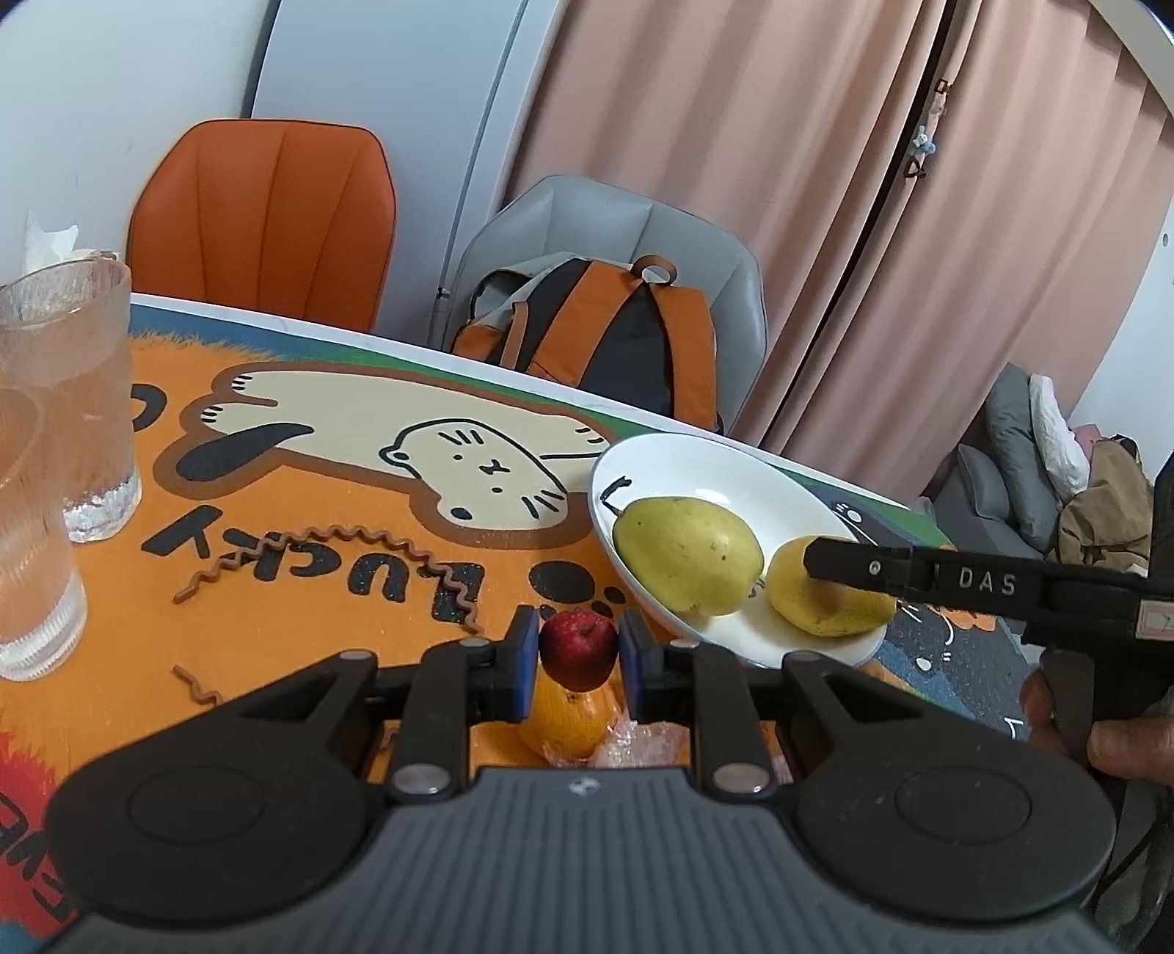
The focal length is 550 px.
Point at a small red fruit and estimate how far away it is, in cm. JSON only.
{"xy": [577, 641], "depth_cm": 12.3}
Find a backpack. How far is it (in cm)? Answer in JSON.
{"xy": [601, 329], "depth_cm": 69.3}
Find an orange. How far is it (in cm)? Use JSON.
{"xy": [564, 726], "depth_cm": 19.0}
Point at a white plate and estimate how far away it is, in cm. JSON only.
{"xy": [662, 465], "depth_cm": 37.0}
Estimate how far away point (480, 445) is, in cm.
37.1
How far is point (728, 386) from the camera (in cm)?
76.9
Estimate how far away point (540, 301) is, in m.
0.70
